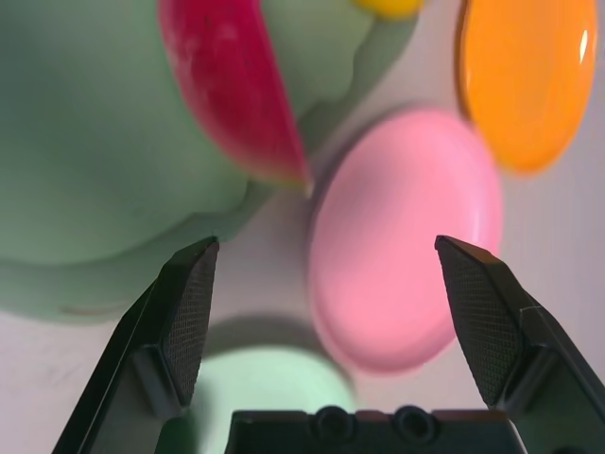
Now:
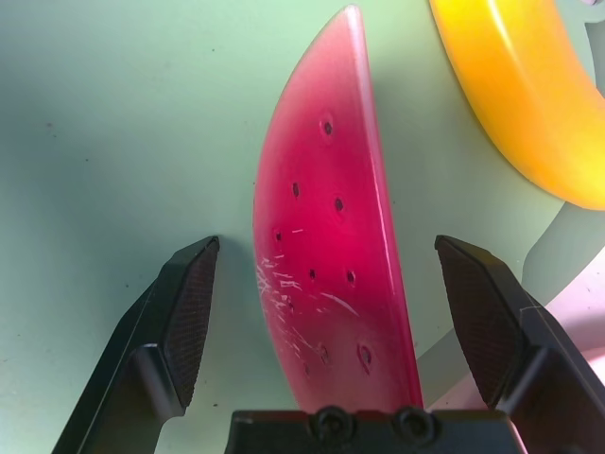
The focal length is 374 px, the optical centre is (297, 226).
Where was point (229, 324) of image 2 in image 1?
[159, 107]
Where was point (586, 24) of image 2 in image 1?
out of view
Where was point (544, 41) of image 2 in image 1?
out of view
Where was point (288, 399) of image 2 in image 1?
[212, 161]
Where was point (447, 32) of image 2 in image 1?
out of view
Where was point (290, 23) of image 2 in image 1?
out of view
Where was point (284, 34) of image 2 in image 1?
out of view
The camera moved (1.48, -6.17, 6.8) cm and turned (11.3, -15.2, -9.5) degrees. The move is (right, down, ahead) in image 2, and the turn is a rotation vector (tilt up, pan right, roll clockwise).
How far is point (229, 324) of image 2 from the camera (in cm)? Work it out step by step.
In image 1: (159, 107)
Lens distortion: small
Corrected for the turn = (159, 107) rotated by (-11.3, 15.2, 9.5) degrees = (281, 177)
Parallax in y = 177 - 324 = -147 px
Pixels from centre = 177 - 226 = -49 px
Depth = (focal length * move down - pixels from centre * move ahead) / parallax = (374 * (-6.17) - (-49) * 6.8) / (-147) = (-2307.58 - (-333.2)) / (-147) = -1974.38 / (-147) = 13.4 cm
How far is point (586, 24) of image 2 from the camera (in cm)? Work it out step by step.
In image 1: out of view, so can't triangulate
Estimated depth ~ 16.6 cm
